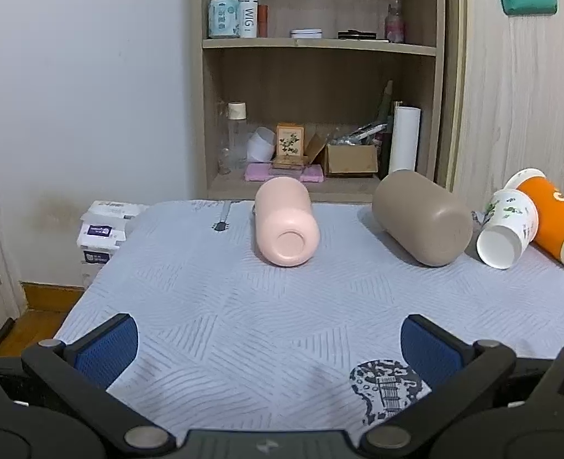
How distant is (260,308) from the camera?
0.34 metres

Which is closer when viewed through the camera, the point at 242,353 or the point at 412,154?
the point at 242,353

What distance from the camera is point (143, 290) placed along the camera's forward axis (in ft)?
1.16

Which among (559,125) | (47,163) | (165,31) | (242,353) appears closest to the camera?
(242,353)

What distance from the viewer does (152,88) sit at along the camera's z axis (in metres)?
1.09

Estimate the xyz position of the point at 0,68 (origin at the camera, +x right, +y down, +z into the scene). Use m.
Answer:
(-0.915, -0.526, 1.044)

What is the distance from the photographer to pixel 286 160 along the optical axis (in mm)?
945

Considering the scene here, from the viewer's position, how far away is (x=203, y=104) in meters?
0.78

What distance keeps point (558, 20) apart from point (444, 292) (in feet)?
2.23

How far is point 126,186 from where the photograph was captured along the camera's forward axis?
121.8 cm

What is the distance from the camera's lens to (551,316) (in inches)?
12.58

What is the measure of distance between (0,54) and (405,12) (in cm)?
123.1

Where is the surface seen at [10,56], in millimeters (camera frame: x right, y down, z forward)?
(-870, -559, 1030)

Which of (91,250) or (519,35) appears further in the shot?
(91,250)

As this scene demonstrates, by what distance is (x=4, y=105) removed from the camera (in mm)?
1096

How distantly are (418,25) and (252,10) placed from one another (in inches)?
14.56

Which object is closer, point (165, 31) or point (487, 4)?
point (487, 4)

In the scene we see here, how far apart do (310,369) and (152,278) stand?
179mm

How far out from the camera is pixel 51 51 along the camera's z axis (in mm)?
1038

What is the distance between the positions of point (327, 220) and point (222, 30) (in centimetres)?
47.3

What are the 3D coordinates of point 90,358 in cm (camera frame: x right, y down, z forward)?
(-5.5, 3.7, 10.5)

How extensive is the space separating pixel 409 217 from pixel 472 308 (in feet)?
0.37

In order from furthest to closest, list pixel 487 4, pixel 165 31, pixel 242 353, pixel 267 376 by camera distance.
1. pixel 165 31
2. pixel 487 4
3. pixel 242 353
4. pixel 267 376
